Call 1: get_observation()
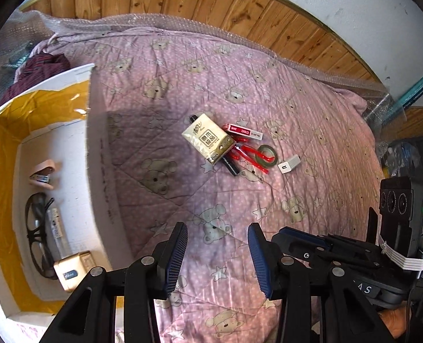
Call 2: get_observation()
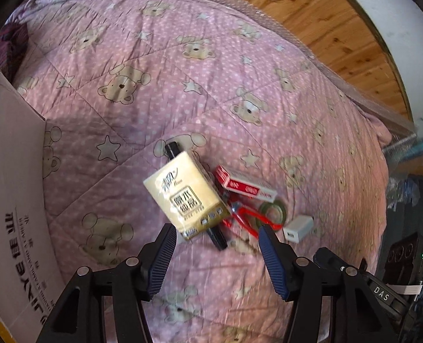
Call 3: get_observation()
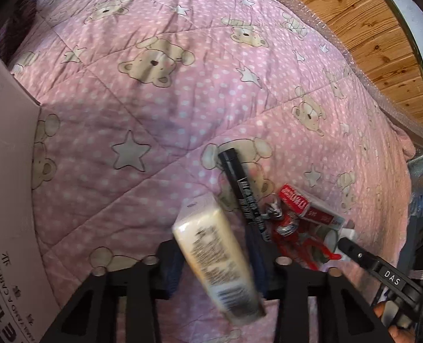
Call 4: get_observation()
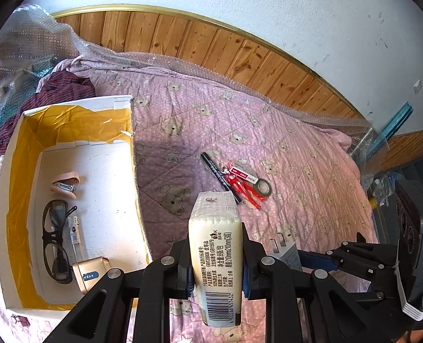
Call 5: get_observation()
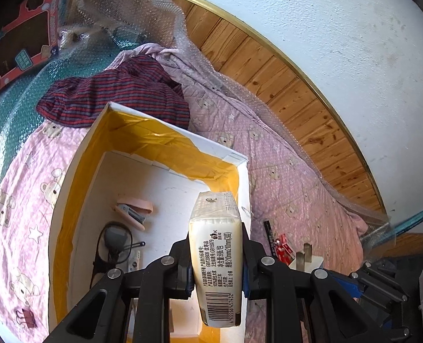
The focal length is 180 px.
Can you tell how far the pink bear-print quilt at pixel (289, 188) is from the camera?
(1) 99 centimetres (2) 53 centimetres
(2) 53 centimetres
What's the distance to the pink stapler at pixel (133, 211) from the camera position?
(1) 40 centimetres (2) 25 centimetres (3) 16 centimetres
(2) 25 centimetres
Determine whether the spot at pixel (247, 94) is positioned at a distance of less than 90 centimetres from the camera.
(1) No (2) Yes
(2) Yes
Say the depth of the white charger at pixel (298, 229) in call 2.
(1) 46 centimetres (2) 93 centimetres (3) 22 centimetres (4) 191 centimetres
(3) 22 centimetres
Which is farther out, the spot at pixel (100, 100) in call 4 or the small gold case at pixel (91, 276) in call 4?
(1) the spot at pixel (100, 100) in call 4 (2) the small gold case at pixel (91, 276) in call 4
(1) the spot at pixel (100, 100) in call 4
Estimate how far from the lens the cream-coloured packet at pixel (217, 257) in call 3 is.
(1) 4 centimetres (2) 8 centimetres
(2) 8 centimetres
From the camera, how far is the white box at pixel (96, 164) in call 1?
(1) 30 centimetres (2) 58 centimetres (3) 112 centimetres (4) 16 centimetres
(4) 16 centimetres
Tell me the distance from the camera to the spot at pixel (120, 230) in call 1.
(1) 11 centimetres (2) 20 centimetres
(2) 20 centimetres
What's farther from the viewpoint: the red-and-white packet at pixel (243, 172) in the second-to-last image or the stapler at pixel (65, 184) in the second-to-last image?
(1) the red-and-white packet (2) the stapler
(1) the red-and-white packet
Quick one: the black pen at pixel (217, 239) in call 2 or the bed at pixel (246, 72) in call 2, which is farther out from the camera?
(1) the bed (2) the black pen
(1) the bed
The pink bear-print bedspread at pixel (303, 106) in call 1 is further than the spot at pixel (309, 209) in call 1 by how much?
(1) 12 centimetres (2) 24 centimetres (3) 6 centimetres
(1) 12 centimetres
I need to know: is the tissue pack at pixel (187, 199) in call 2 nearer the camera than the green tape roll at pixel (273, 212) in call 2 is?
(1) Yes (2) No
(1) Yes
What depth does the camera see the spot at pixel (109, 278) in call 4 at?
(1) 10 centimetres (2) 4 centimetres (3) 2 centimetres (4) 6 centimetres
(4) 6 centimetres
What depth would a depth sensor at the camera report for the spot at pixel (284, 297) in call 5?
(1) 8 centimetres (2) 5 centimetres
(2) 5 centimetres
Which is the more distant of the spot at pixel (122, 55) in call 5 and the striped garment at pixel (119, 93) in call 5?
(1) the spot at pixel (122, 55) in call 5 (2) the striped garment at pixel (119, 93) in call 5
(1) the spot at pixel (122, 55) in call 5
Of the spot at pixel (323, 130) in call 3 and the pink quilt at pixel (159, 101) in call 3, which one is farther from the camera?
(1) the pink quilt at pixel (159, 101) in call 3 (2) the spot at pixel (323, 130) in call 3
(2) the spot at pixel (323, 130) in call 3
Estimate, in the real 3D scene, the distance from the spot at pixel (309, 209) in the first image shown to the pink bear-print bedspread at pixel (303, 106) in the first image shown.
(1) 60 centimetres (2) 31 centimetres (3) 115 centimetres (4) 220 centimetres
(2) 31 centimetres
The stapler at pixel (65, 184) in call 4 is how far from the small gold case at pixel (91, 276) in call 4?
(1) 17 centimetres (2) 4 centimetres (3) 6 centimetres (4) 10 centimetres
(1) 17 centimetres
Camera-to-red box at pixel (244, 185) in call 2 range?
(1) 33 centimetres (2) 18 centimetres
(2) 18 centimetres
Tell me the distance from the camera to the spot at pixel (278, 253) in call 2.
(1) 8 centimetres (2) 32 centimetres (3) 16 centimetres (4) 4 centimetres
(1) 8 centimetres
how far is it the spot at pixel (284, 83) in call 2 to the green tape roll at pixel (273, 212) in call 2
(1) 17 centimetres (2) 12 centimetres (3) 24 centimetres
(3) 24 centimetres
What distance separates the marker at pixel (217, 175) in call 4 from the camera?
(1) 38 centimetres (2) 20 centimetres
(1) 38 centimetres
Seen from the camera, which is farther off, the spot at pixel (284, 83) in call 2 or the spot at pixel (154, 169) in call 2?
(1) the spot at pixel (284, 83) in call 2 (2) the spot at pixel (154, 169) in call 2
(1) the spot at pixel (284, 83) in call 2
